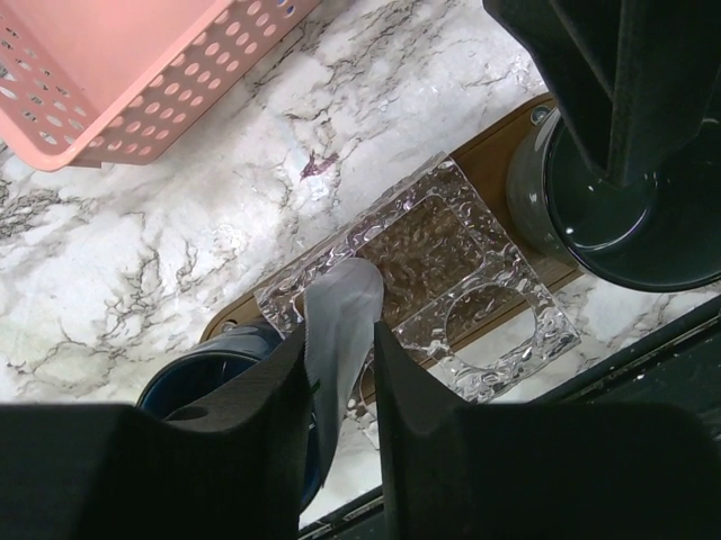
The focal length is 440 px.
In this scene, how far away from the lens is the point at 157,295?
1.005 ft

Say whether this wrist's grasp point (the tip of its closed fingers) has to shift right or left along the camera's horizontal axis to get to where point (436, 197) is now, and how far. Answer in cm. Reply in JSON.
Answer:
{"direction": "right", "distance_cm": 3.5}

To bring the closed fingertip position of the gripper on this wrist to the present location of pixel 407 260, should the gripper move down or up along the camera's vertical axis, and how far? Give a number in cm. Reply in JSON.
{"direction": "up", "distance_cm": 2.5}

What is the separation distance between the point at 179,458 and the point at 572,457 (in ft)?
0.124

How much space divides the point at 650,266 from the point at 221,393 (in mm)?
179

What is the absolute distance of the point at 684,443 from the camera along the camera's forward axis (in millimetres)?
32

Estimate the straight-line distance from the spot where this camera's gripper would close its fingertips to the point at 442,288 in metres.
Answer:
0.053

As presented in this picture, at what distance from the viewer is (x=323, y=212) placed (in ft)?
0.946

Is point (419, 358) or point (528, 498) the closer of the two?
point (528, 498)

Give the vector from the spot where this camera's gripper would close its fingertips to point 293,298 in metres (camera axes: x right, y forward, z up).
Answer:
(-0.023, 0.036, 0.009)

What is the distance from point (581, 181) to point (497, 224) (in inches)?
3.72

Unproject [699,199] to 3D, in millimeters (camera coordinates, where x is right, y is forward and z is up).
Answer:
(152, 198, 35)

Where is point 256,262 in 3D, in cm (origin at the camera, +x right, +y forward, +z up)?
(-7.3, 29.7, 0.9)

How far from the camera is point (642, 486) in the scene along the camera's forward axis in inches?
1.18

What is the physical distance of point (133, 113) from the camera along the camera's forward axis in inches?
8.64

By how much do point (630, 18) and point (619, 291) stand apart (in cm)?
25.5

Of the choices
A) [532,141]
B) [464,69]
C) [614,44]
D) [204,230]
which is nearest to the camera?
[614,44]

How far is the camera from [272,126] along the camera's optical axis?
283mm

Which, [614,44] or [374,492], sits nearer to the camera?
[614,44]

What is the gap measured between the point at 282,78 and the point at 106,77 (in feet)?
0.380

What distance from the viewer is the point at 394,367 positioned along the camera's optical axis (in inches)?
4.01

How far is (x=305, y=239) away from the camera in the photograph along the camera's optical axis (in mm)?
292

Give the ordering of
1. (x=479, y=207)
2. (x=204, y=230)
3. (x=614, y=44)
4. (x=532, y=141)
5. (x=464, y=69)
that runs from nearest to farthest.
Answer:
(x=614, y=44)
(x=479, y=207)
(x=532, y=141)
(x=464, y=69)
(x=204, y=230)

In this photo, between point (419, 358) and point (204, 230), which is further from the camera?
point (204, 230)

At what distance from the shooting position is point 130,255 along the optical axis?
30.4cm

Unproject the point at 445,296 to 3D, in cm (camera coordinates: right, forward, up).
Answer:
(3.4, 18.3, -0.9)

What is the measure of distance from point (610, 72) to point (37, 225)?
354 millimetres
